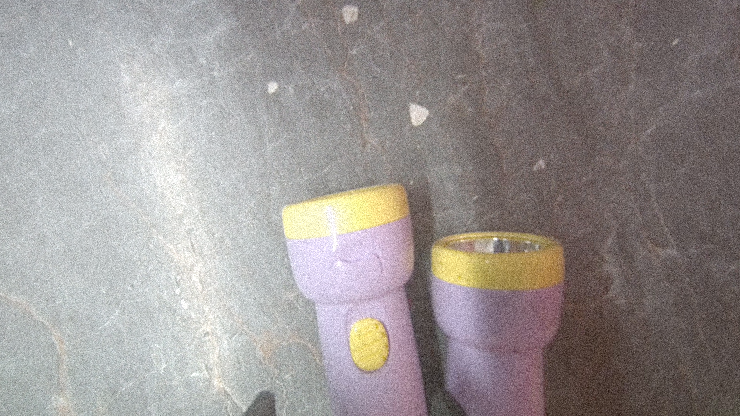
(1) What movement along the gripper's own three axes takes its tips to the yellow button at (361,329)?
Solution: Right: 0.004m, then up: 0.015m, then forward: 0.018m.
